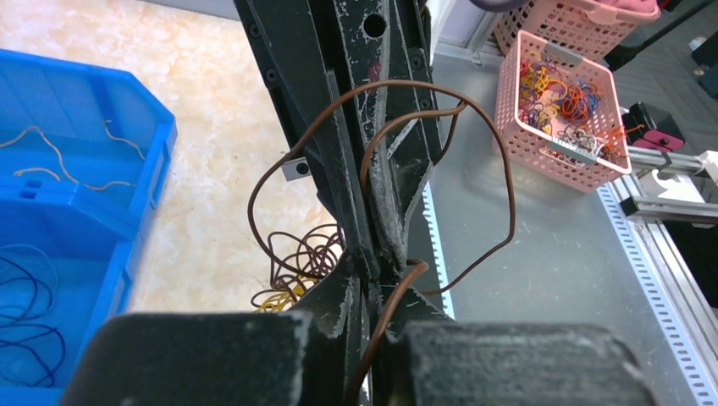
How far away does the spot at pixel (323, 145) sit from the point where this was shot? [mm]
Roughly 114 millimeters.
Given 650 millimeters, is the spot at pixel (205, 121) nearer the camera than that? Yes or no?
yes
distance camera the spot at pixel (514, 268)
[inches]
Depth: 20.5 inches.
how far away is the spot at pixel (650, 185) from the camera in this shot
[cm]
The spot at pixel (650, 185) sits about 69.2 centimeters away.
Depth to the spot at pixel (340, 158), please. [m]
Around 0.111 meters.
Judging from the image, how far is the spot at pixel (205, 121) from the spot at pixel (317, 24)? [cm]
~43.7 centimeters
